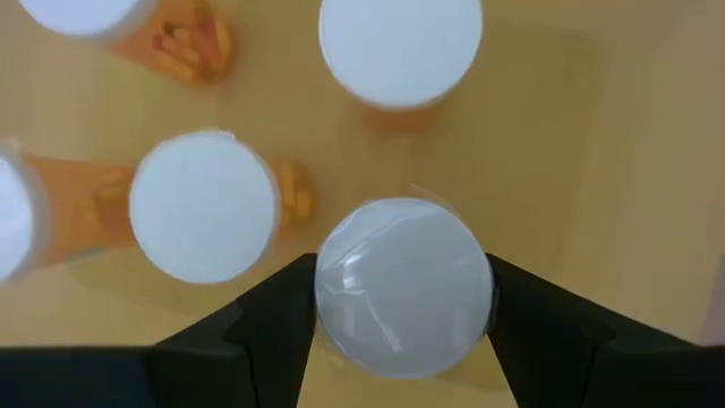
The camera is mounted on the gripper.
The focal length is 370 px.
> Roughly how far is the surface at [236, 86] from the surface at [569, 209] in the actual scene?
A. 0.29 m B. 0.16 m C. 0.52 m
B.
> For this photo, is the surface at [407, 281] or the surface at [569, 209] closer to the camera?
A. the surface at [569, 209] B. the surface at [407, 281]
B.
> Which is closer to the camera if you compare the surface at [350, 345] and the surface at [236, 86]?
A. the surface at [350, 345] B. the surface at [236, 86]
A.
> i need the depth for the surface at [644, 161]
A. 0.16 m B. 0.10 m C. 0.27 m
A.
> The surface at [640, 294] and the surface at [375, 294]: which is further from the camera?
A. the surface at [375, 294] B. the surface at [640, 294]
B.
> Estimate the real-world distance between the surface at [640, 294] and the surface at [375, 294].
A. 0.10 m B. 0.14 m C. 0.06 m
B.
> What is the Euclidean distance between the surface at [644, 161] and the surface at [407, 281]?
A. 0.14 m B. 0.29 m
A.
